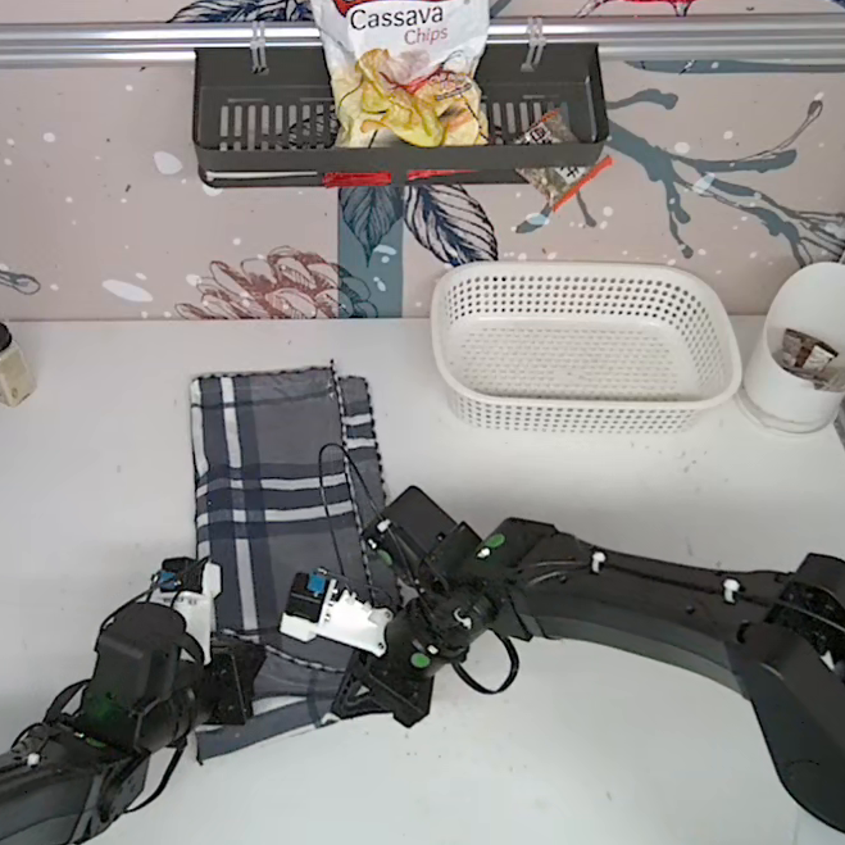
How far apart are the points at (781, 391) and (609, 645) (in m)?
0.596
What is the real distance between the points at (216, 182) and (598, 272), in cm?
52.9
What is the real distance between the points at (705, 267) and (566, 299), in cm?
18.5
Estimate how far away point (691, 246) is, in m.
1.209
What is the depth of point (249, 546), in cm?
101.7
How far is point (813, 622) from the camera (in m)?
0.501
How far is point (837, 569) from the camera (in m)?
0.524
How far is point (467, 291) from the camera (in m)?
1.213
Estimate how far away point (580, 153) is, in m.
0.916
